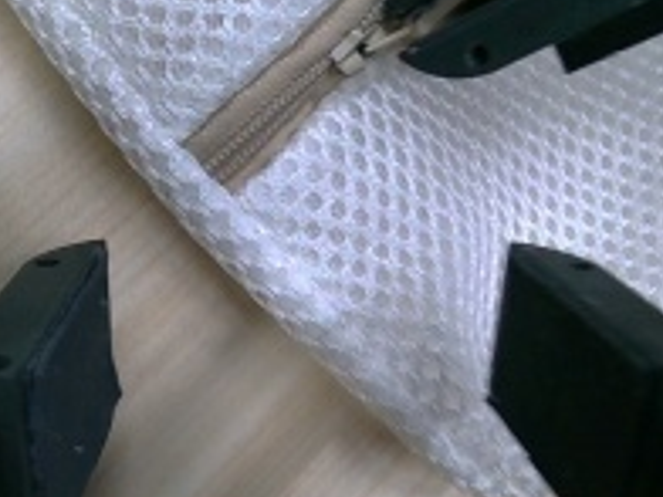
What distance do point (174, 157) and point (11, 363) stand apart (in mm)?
40

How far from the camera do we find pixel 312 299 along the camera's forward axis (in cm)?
10.2

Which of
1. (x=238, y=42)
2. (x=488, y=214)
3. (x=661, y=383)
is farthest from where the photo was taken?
(x=488, y=214)

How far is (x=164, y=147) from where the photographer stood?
9.7 cm

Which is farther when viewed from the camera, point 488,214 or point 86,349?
point 488,214

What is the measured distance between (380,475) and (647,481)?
0.064 metres

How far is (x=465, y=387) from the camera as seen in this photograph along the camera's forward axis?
4.65 inches

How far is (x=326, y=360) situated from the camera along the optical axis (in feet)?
0.345

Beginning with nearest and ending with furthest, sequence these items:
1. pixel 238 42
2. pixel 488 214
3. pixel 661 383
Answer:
pixel 661 383
pixel 238 42
pixel 488 214

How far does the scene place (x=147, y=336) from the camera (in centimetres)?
11.6

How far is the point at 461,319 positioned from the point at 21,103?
0.079 metres

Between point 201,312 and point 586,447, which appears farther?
point 201,312

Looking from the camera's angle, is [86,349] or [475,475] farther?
[475,475]

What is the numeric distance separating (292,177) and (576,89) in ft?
0.190

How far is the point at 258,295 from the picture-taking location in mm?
102

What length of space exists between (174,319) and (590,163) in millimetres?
78

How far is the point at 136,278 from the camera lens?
117mm

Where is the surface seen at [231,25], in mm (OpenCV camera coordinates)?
(-14, -31, 104)

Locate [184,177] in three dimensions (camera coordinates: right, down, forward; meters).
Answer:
(-0.020, -0.010, 0.098)

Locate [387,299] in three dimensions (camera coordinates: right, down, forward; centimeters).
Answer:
(0.8, 0.8, 11.4)

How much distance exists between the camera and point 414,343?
11.5cm

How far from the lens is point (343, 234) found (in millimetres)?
112

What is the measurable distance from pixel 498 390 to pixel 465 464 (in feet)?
0.077
